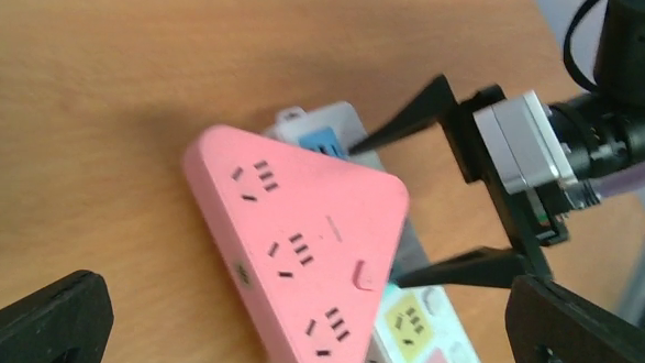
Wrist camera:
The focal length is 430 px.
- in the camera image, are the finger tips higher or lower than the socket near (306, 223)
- lower
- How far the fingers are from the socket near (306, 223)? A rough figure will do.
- 5in
